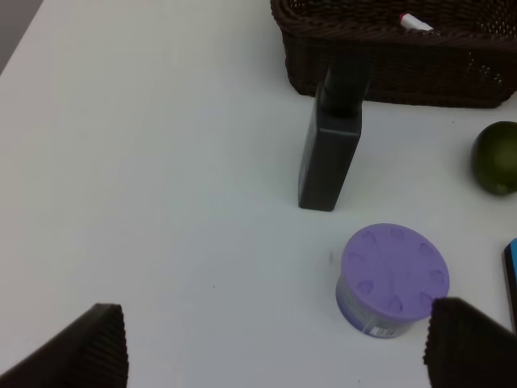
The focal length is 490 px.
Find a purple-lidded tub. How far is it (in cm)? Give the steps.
Position in the image: (393, 271)
Edges: (350, 322), (424, 237)
Size in pixels = √((424 − 350)² + (322 − 237)²) = 113 px
Physical size ≈ 8.5 cm
Depth = focal length × physical size / size in pixels = 490 × 8.5 / 113 = 36.9 cm
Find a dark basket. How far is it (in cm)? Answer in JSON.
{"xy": [460, 64], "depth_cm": 46.9}
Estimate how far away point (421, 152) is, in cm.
49.7
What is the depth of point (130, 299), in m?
0.38
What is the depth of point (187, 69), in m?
0.55
